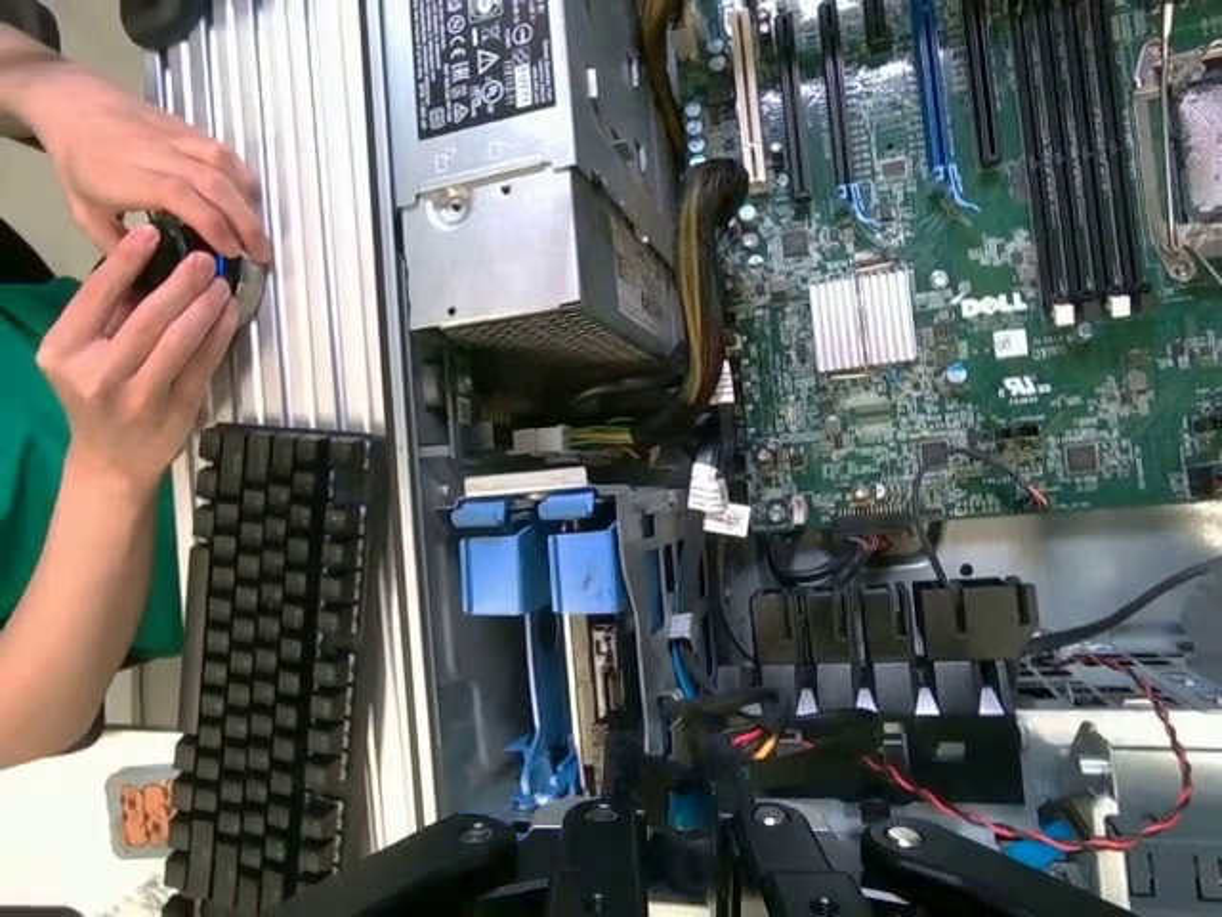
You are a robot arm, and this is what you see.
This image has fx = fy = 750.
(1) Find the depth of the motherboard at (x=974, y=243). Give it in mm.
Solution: About 327 mm
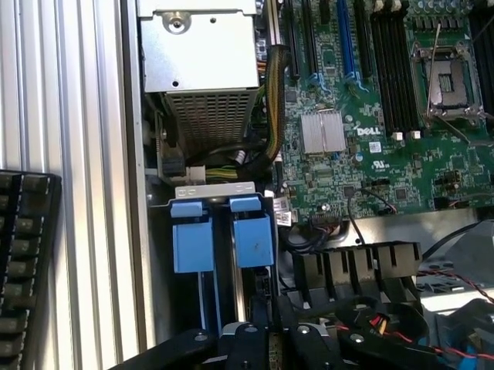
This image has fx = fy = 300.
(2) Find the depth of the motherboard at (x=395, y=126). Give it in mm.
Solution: About 322 mm
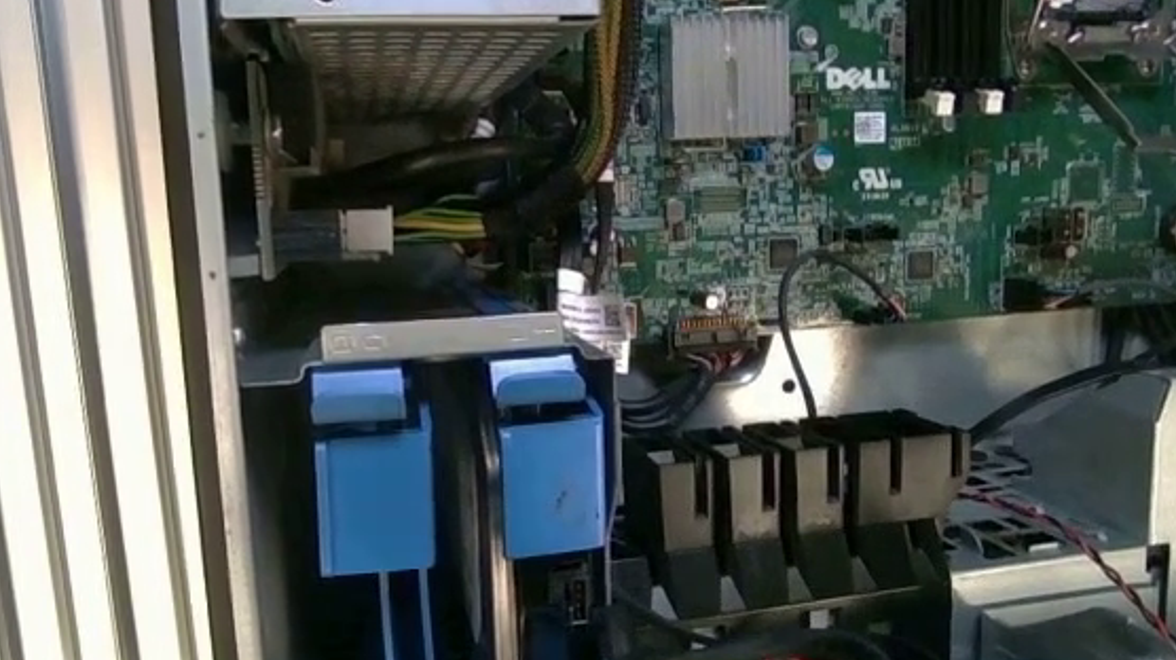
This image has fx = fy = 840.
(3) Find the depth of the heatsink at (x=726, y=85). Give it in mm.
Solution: About 283 mm
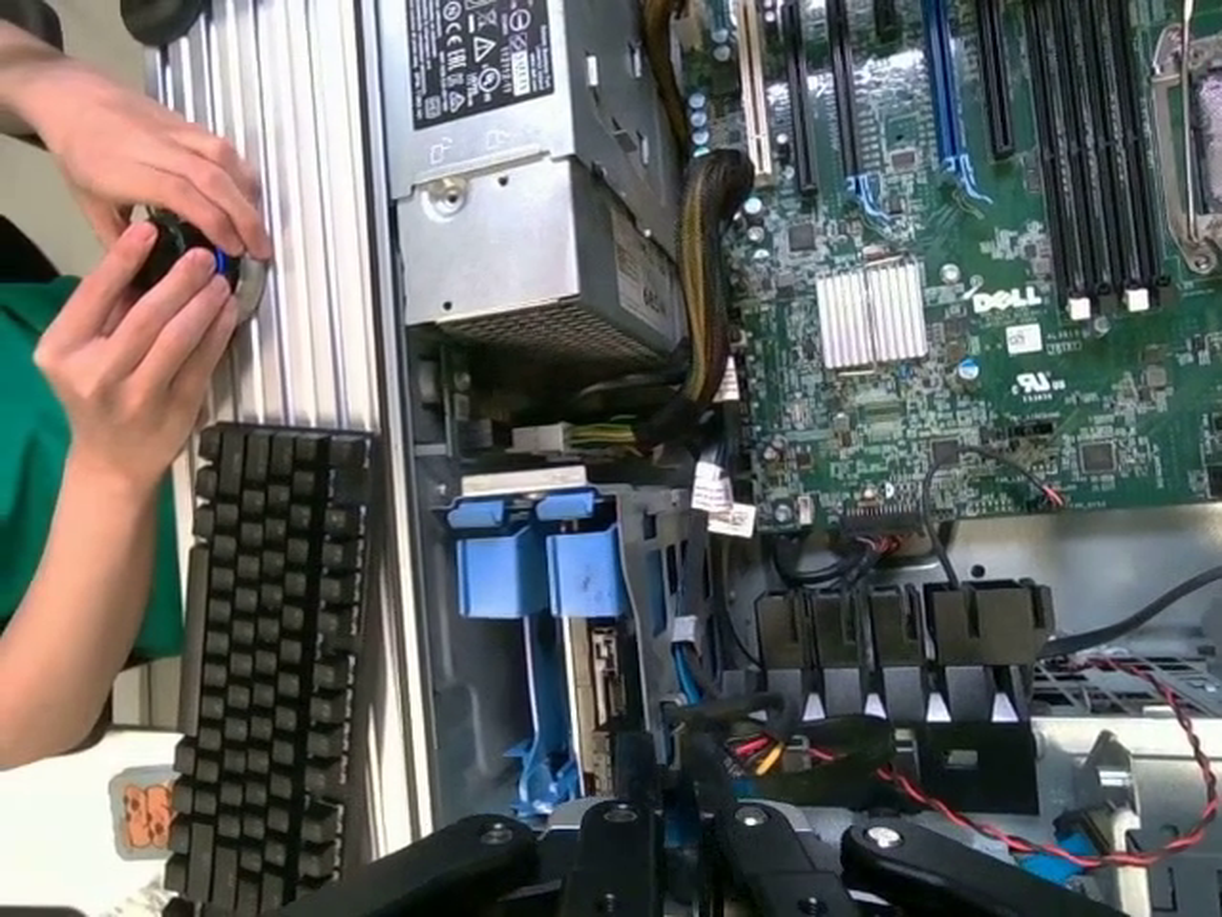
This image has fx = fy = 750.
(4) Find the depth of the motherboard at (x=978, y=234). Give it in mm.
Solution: About 319 mm
